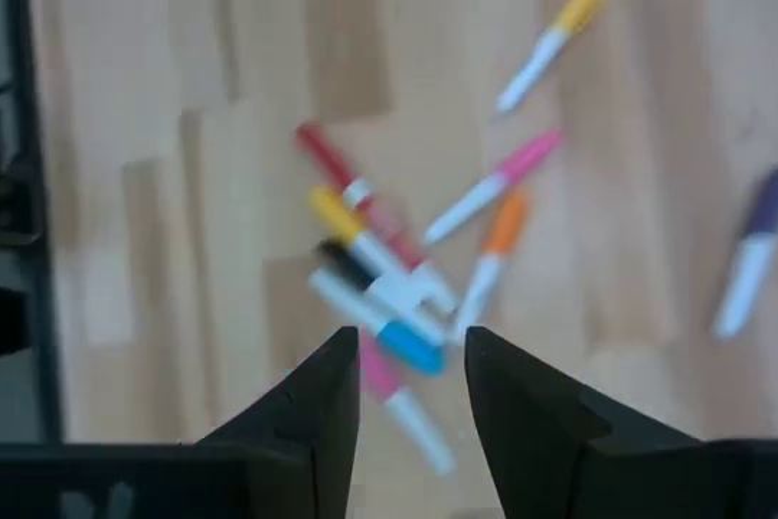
Increasing the gripper's distance from the blue-and-white marker @ (751, 261) requires a lateral move to the left.
Carrying the orange-capped marker @ (512, 218) to the blue-and-white marker @ (751, 261) means a horizontal move to the right in the frame.
